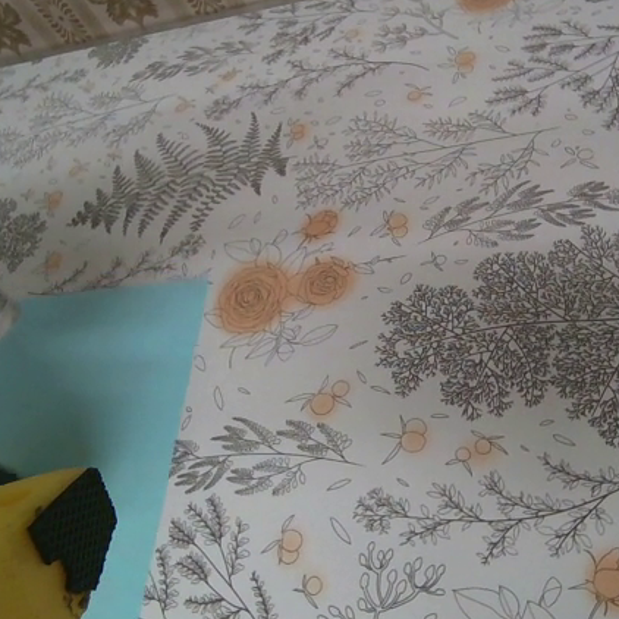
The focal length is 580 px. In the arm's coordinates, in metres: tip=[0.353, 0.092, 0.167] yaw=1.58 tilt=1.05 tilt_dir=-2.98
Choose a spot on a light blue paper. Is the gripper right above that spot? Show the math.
Light blue paper: pixel (81, 387)
Where the gripper would land: (492, 583)
Error right in the picture ≈ -0.211 m
Error up in the picture ≈ 0.101 m
Picture right, in the arm's axes = (cos(yaw), sin(yaw)) = (cos(1.58), sin(1.58)) = (-0.009, 1.000)
Picture up, in the arm's axes = (-sin(yaw), cos(yaw)) = (-1.000, -0.009)
Move = error right · picture right + error up · picture up = -0.211 · (-0.009, 1.000) + 0.101 · (-1.000, -0.009) = (-0.099, -0.212) m
Target = tip + move = (0.353, 0.092) + (-0.099, -0.212) = (0.254, -0.120) m
Length of the move = √((-0.099)² + (-0.212)²) = 0.234 m
Lined up (within 0.02 m)? 0.234 ≥ 0.02, so no
